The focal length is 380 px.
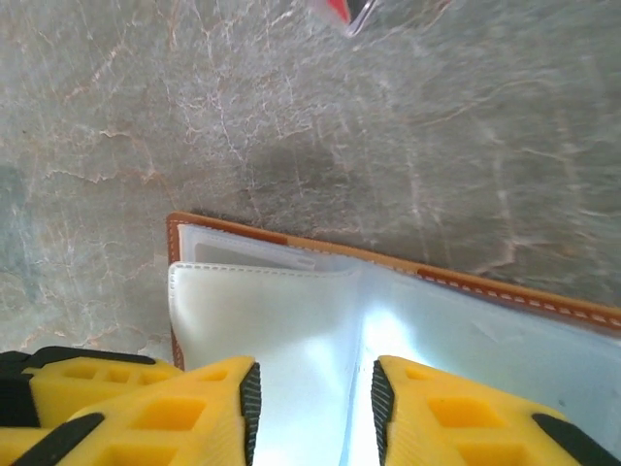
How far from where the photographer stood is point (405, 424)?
65mm

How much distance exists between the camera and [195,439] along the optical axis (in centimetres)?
5.6

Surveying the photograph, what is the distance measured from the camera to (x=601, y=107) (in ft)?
0.255

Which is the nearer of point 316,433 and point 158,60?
point 316,433

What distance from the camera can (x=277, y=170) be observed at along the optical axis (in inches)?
4.95

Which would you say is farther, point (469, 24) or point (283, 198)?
point (283, 198)

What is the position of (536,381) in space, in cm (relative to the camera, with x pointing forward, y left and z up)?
(9.0, -5.3, -3.6)

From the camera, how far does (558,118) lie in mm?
82

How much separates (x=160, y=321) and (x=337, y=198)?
0.379 feet

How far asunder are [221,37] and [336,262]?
8.5cm

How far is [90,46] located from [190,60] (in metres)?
0.067

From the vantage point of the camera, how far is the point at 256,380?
8.9 cm

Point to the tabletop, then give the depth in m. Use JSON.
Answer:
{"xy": [290, 98], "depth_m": 0.118}

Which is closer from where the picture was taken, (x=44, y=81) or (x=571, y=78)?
(x=571, y=78)

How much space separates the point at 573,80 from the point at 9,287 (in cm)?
35.4

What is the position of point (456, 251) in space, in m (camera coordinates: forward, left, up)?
(0.099, -0.037, -0.006)

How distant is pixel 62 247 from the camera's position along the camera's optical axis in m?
0.220

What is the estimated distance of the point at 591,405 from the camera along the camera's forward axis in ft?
0.285
